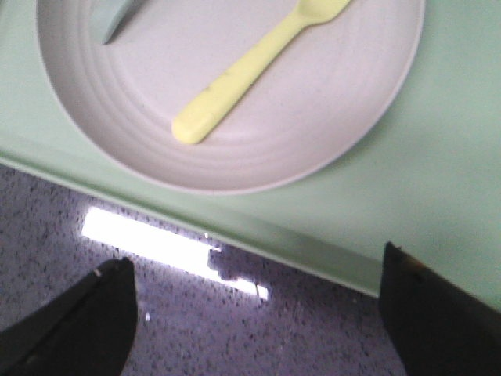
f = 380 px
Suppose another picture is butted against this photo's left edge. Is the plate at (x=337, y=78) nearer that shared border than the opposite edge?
no
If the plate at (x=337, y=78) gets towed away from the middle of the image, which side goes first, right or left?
right
